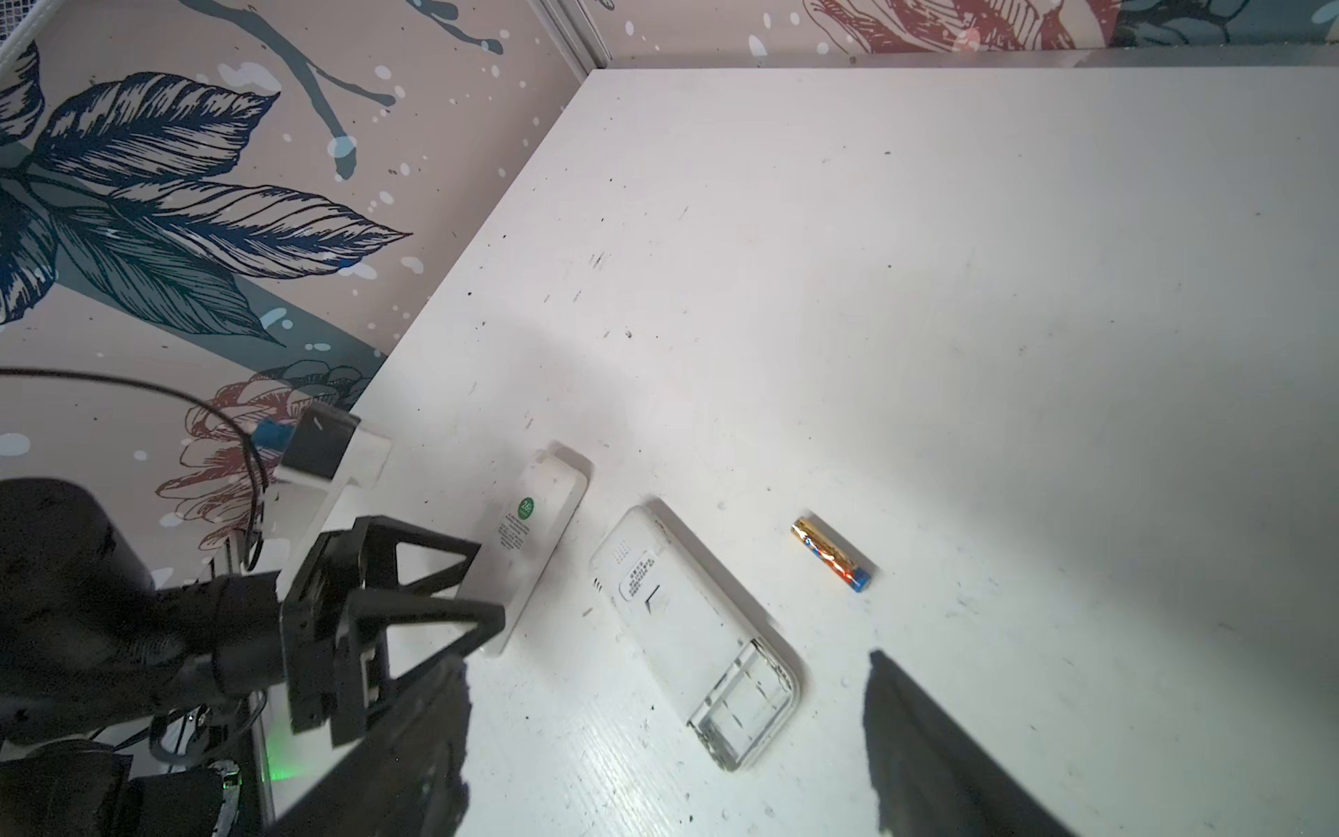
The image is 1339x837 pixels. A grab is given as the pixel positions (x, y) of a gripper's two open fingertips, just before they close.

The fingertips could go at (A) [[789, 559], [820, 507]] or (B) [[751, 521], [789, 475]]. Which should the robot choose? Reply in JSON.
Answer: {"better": "A", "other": "misses"}

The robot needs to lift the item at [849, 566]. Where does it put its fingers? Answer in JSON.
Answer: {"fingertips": [[810, 580], [852, 529]]}

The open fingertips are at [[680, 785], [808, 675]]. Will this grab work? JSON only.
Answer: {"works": false, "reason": "slips"}

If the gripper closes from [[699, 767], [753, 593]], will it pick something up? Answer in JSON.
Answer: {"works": true}

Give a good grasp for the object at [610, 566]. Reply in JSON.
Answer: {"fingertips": [[639, 678], [729, 564]]}

